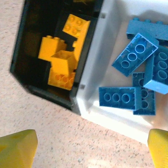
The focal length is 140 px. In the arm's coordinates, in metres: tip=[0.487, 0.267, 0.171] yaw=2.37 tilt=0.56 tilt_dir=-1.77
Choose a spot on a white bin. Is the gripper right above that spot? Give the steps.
White bin: at (117, 118)
Spot straight below the gripper: (117, 108)
Error right in the picture ≈ -0.003 m
Error up in the picture ≈ -0.021 m
Picture right, in the arm's axes = (cos(yaw), sin(yaw)) = (cos(2.37), sin(2.37)) = (-0.717, 0.697)
Picture up, in the arm's axes = (-sin(yaw), cos(yaw)) = (-0.697, -0.717)
Move = error right × picture right + error up × picture up = -0.003 × (-0.717, 0.697) + (-0.021) × (-0.697, -0.717) = (0.017, 0.013) m
Target = tip + move = (0.487, 0.267) + (0.017, 0.013) = (0.504, 0.280) m
Distance to move = √(0.017² + 0.013²) = 0.021 m
Lined up (within 0.02 m)? 0.021 ≥ 0.02, so no
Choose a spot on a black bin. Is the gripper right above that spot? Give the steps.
Black bin: at (19, 52)
Spot straight below the gripper: (117, 108)
Error right in the picture ≈ -0.142 m
Error up in the picture ≈ 0.087 m
Picture right, in the arm's axes = (cos(yaw), sin(yaw)) = (cos(2.37), sin(2.37)) = (-0.717, 0.697)
Picture up, in the arm's axes = (-sin(yaw), cos(yaw)) = (-0.697, -0.717)
Move = error right × picture right + error up × picture up = -0.142 × (-0.717, 0.697) + 0.087 × (-0.697, -0.717) = (0.041, -0.161) m
Target = tip + move = (0.487, 0.267) + (0.041, -0.161) = (0.528, 0.106) m
Distance to move = √(0.041² + (-0.161)²) = 0.166 m
Lined up (within 0.02 m)? 0.166 ≥ 0.02, so no
